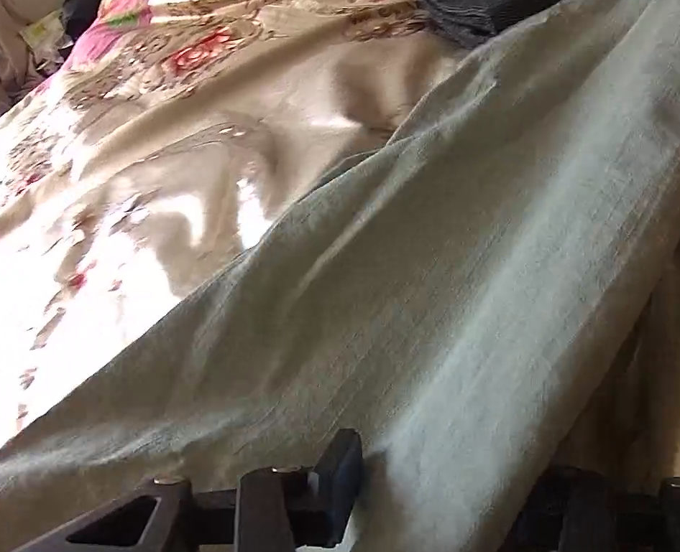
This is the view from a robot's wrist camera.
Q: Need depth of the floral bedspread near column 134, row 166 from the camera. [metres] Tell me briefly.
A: I'd estimate 0.431 metres.
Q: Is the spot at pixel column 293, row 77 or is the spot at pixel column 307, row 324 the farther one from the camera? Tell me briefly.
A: Looks like the spot at pixel column 293, row 77.
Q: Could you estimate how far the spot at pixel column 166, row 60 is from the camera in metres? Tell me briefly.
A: Depth: 0.642 metres.
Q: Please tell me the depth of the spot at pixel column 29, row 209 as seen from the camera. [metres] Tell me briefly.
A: 0.492 metres or so.
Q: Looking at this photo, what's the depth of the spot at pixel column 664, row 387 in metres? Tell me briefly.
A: Approximately 0.123 metres.
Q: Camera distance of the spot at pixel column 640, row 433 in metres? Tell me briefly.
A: 0.121 metres from the camera.
